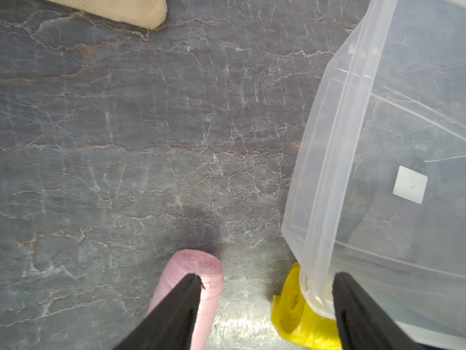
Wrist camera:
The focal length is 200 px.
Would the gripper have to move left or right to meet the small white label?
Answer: right
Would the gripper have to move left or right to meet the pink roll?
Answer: left
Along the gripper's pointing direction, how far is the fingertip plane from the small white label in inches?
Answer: 5.0
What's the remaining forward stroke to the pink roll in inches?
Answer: 1.5
